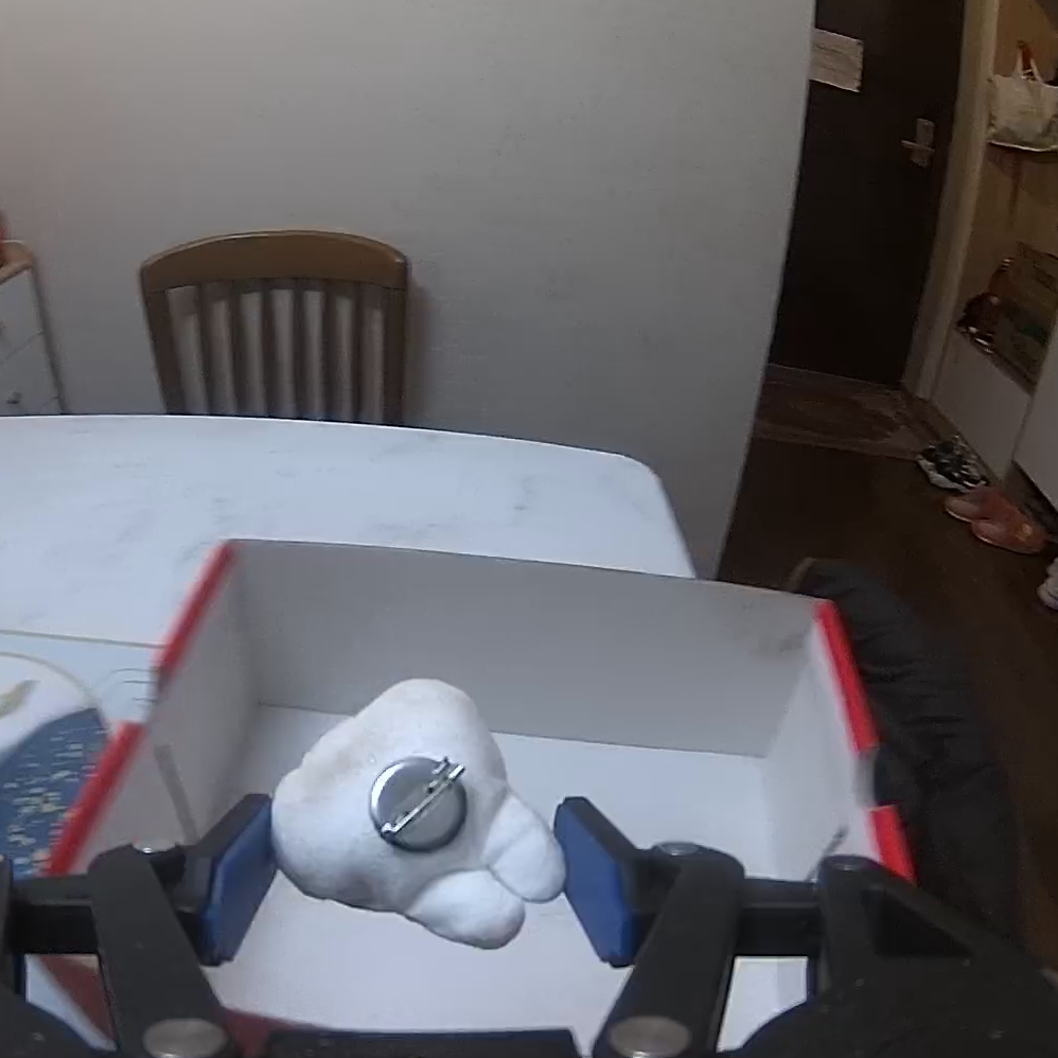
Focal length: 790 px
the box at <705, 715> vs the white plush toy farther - the box
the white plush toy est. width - 0.040 m
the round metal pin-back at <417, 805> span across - 0.017 m
